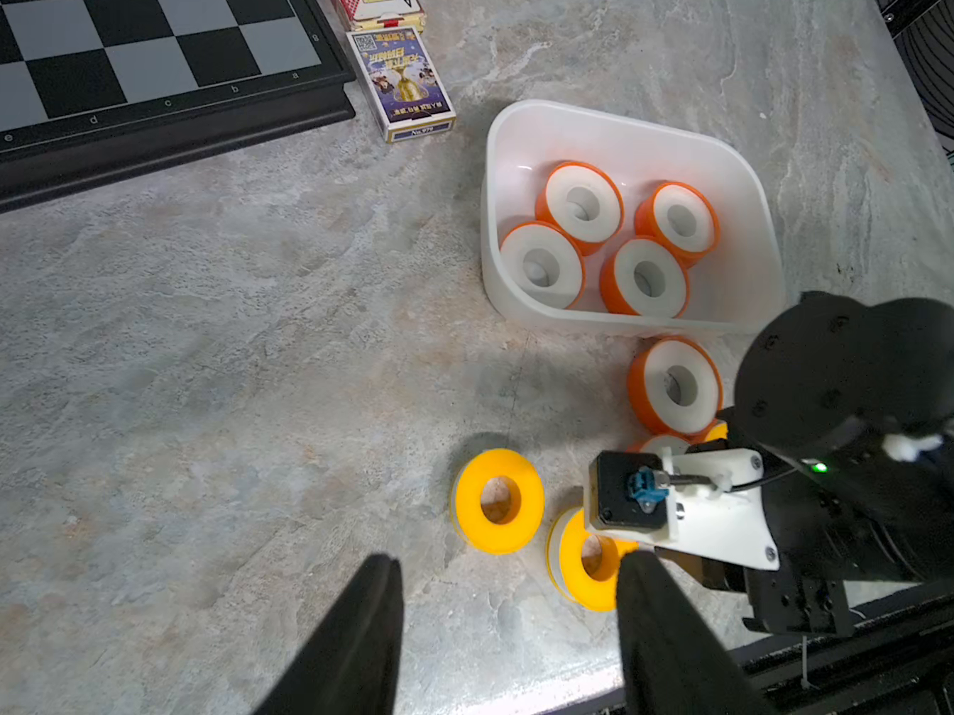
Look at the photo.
**The orange-sided roll located at column 578, row 203 — depth?
A: 0.192 m B: 0.417 m**
B

**Left of the end effector or right of it, where's the orange-sided roll located at column 578, row 203?
A: left B: right**
B

**How far in front of the tool tip does the yellow roll located at column 498, row 537 sit along the gripper's axis, ignoring sideways offset?
A: 0.102 m B: 0.144 m**
B

**What's the lateral misalignment of the yellow roll located at column 498, row 537 relative to the jaws in m?**
0.008 m to the left

